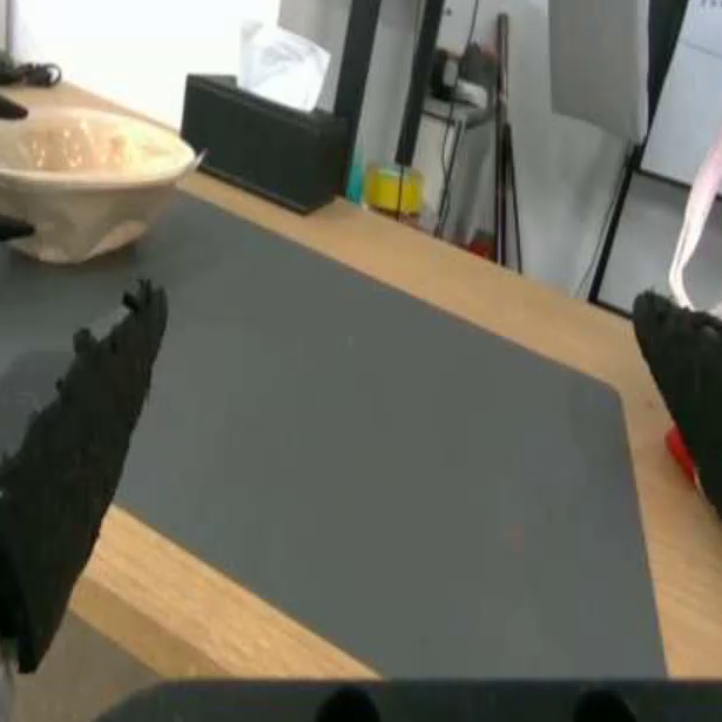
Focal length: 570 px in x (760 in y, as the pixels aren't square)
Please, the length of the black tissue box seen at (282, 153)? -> 24.7 cm.
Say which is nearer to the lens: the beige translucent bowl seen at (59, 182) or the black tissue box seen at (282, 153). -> The beige translucent bowl.
